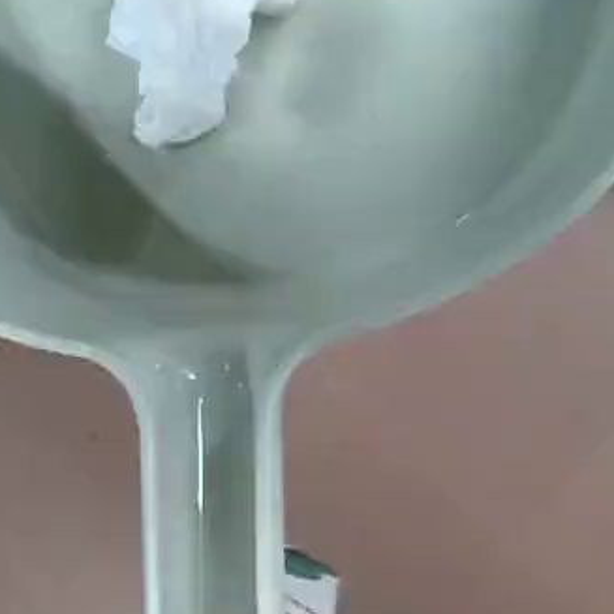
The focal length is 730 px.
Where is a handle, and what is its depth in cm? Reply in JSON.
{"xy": [209, 408], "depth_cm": 14.5}
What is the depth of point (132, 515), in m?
0.43
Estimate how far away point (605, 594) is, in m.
0.42
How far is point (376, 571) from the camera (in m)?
0.42
